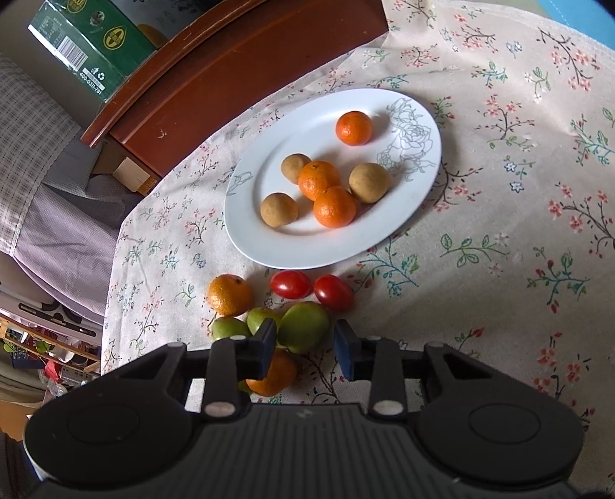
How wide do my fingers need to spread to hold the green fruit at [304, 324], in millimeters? Approximately 32 millimeters.
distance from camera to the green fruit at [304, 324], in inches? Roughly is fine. Somewhere near 6 inches.
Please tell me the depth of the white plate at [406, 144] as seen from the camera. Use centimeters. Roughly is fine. About 20 centimeters from the camera.
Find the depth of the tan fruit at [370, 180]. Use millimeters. 182 millimeters from the camera.
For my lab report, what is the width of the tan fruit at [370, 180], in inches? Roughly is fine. Something like 1 inch.
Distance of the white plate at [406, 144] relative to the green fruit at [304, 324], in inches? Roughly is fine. Best guess: 6 inches.
